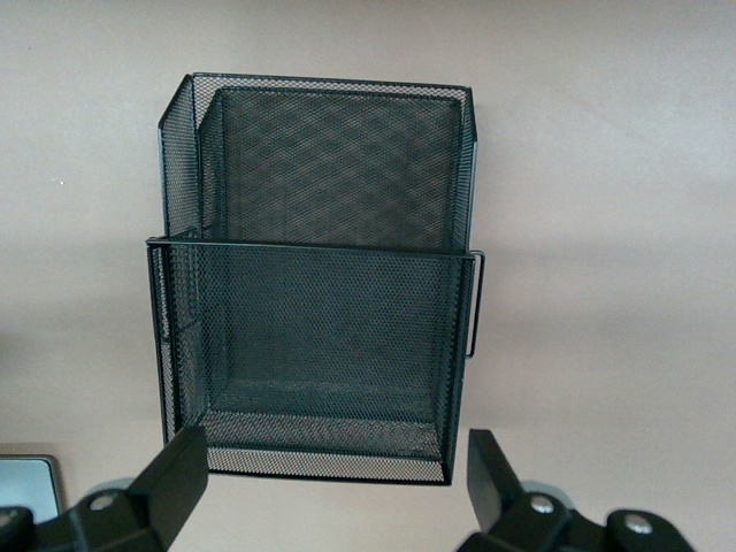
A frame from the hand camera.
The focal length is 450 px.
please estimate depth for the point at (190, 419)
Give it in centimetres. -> 41.4
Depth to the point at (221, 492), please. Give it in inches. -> 21.9
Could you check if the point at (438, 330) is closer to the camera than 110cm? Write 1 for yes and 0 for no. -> 1
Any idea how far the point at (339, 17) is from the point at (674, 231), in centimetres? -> 41.2
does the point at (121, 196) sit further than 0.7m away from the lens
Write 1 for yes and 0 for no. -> 0
